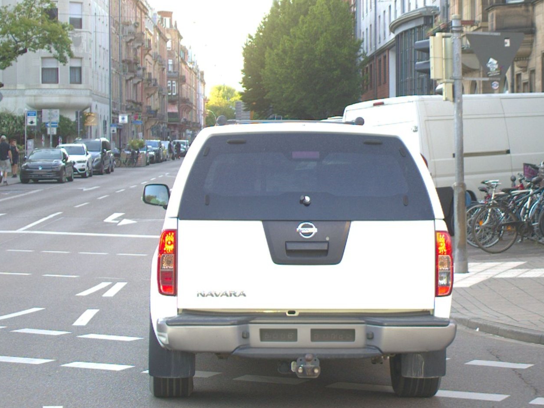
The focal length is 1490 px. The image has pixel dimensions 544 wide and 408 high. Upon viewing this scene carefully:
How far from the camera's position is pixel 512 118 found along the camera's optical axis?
87.0 ft

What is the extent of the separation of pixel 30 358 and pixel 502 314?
512 cm

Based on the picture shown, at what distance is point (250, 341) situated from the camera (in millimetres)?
8258

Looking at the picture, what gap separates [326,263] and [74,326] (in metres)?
5.79

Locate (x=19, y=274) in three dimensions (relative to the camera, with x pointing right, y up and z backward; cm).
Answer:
(-319, -88, -1883)

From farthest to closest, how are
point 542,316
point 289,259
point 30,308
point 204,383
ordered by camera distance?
point 30,308, point 542,316, point 204,383, point 289,259

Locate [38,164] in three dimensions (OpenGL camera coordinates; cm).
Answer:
(-968, 161, -6161)

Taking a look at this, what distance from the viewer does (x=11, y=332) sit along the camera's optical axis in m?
13.0

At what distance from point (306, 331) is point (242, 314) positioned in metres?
0.38

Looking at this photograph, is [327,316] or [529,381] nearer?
[327,316]

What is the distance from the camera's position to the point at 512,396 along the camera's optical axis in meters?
9.73

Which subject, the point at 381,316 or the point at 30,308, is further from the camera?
the point at 30,308

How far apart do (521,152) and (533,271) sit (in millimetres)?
8551

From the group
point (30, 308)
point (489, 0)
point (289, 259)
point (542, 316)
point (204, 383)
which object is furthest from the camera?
point (489, 0)

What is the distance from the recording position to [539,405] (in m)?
9.37

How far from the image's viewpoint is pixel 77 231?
1092 inches

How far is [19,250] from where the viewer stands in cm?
2287

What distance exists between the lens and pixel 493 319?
14.1 m

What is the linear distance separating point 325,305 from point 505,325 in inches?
225

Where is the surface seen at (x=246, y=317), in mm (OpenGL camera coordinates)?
(-143, -630, -8341)

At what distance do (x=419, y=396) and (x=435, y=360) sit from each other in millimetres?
1006

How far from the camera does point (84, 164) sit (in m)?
64.4
